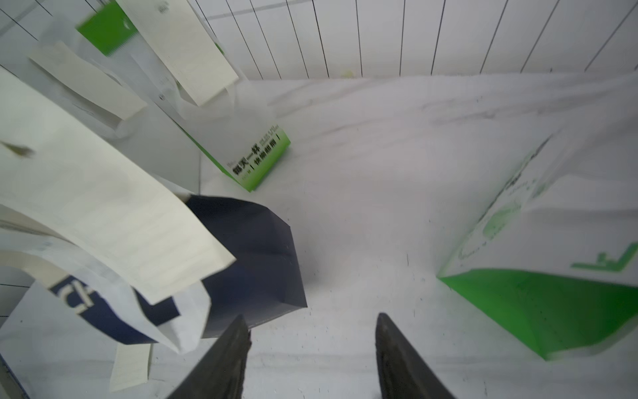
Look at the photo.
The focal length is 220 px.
(1) The gripper should point straight at the white-and-green bag at pixel column 543, row 263. How far must it move in each in-plane direction? In meters, please.
Solution: Go 0.133 m right and 0.000 m up.
(2) How far is the white-and-green bag at pixel column 543, row 263 from where the picture was taken? In meters, please.
Solution: The camera is 0.127 m from the white-and-green bag at pixel column 543, row 263.
